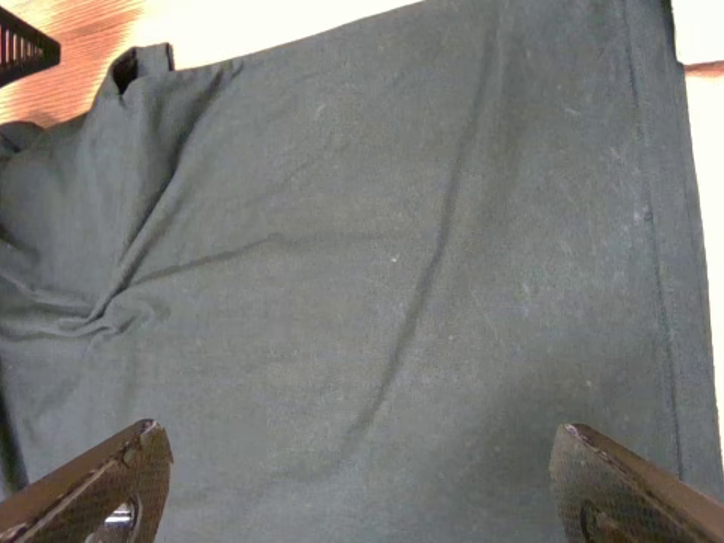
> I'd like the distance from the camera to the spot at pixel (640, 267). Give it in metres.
0.257 m.
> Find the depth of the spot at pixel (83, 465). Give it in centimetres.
7.2 cm.
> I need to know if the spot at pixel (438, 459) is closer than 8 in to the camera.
No.
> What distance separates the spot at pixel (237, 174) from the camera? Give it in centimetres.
34.6 cm.
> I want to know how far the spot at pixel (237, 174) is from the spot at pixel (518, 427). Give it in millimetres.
245 mm.
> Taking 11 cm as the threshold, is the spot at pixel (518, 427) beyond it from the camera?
Yes.
